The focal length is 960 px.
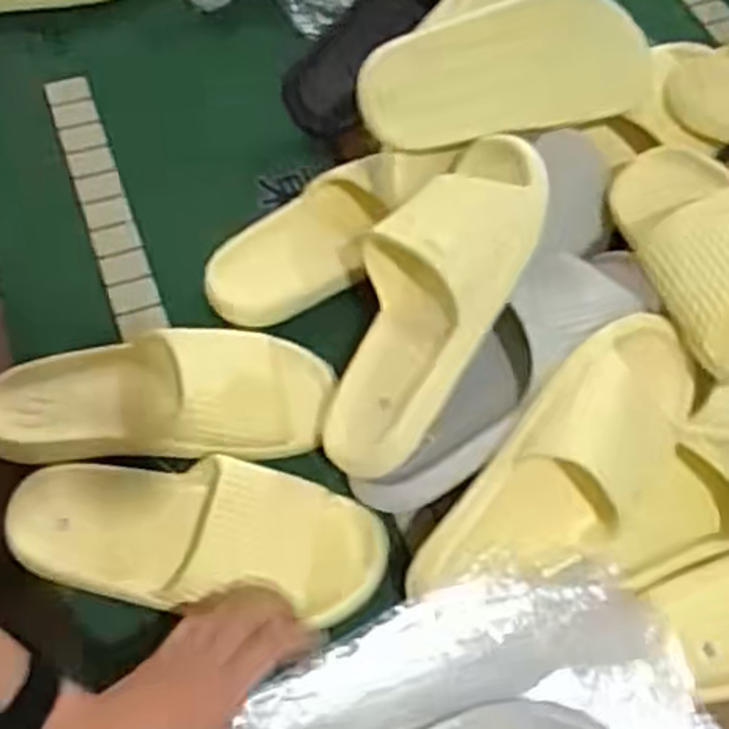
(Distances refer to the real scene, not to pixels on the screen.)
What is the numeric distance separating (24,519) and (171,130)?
391 mm

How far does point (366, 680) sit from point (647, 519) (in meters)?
0.219

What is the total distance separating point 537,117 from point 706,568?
0.352m

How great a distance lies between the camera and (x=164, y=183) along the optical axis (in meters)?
0.876

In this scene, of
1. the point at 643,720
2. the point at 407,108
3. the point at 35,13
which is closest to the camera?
the point at 643,720

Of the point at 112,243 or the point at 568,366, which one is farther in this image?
the point at 112,243

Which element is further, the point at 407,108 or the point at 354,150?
the point at 354,150

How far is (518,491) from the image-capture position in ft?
2.024

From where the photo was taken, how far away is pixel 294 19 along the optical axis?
3.022 feet

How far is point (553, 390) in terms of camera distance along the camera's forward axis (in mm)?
635

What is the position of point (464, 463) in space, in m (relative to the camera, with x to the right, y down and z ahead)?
(0.067, 0.066, 0.650)

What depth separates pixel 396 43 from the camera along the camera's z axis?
0.694 m

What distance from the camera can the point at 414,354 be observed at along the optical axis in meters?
0.674

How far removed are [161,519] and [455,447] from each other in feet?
0.681

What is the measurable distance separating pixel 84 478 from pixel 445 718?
0.962 feet

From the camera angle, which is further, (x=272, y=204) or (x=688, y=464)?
(x=272, y=204)

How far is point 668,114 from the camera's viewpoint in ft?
2.470

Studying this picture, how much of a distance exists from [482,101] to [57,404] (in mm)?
390

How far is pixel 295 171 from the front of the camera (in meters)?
0.856

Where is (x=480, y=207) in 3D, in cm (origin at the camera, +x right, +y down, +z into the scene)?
(7.9, -10.7, 65.7)

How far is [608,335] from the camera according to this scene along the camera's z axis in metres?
0.636

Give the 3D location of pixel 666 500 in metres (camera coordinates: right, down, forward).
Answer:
(0.204, 0.092, 0.661)

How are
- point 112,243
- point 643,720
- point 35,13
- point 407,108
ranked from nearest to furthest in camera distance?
1. point 643,720
2. point 407,108
3. point 112,243
4. point 35,13
